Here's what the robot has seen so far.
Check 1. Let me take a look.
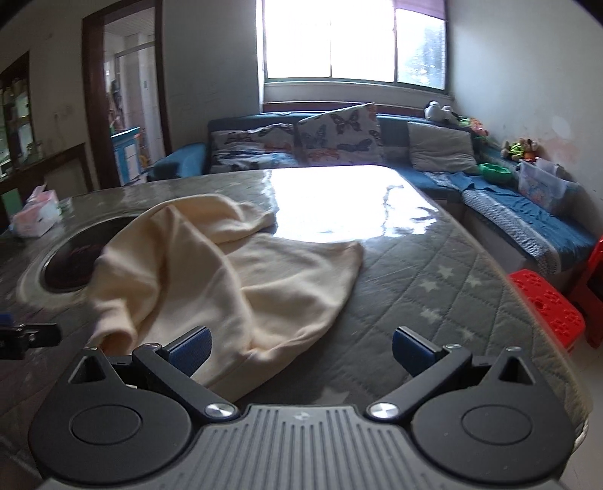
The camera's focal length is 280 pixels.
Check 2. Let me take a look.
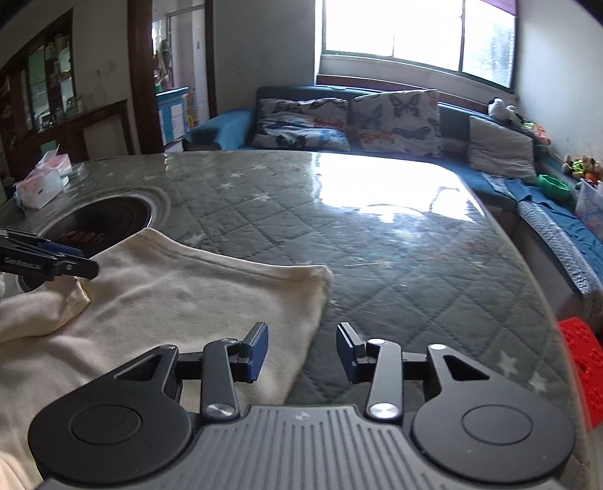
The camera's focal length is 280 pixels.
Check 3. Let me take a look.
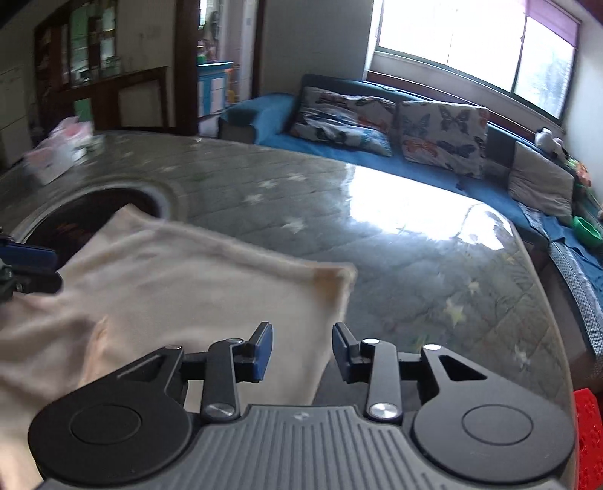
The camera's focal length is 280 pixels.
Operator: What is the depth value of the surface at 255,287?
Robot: About 0.24 m.
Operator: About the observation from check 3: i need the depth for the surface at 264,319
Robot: About 0.21 m.
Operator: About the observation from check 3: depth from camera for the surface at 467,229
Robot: About 0.36 m.
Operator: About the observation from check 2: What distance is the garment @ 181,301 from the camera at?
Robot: About 0.21 m.
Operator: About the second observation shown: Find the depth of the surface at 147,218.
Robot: About 0.35 m.
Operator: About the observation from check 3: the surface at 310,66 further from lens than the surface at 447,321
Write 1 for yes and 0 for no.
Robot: 1
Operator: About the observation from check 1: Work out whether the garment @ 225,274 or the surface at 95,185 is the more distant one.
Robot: The surface at 95,185.
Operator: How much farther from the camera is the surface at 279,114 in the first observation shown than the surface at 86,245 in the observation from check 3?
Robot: 1.76 m.
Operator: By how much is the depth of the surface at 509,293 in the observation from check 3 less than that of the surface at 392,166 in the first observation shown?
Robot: 1.68 m.
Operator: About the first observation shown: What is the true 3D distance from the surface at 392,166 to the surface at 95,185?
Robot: About 2.77 m.
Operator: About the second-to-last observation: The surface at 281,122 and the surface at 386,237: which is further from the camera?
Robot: The surface at 281,122.
